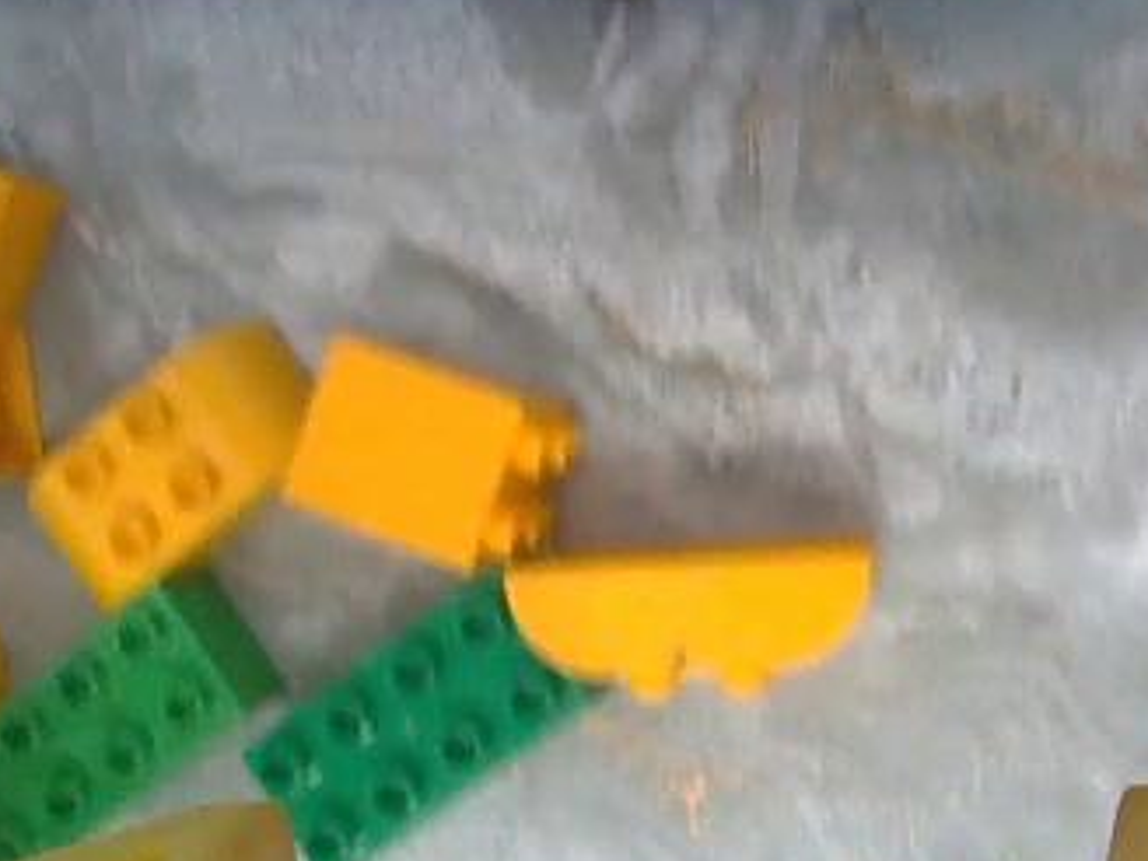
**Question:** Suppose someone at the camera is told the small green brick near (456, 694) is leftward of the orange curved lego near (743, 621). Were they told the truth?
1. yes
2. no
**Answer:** 1

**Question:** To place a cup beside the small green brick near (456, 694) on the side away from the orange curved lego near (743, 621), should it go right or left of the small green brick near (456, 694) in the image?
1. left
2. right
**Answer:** 1

